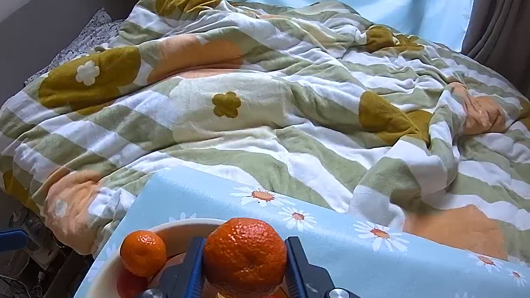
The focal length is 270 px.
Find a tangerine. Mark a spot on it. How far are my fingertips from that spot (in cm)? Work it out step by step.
Where the fingertips would meet: at (245, 252), depth ≈ 12.9 cm
Tangerine: at (245, 257), depth ≈ 9.9 cm
Forward = object depth - fingertip depth = 9.9 - 12.9 = -3.0 cm
Right of the fingertips ≈ 0.0 cm
Down from the fingertips ≈ -0.6 cm
Straight-line distance = √(forward² + right² + down²) = √((-3.0)² + 0.0² + (-0.6)²) = 3.1 cm
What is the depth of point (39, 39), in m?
0.740
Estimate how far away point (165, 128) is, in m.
0.583
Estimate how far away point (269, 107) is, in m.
0.571
